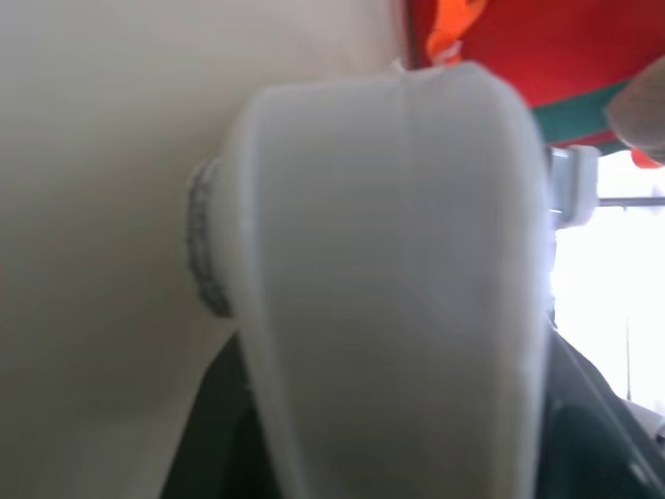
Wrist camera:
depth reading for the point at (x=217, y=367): 6.9 centimetres
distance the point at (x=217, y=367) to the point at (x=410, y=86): 5.4 centimetres
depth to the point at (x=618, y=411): 6.4 centimetres
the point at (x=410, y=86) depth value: 6.1 centimetres
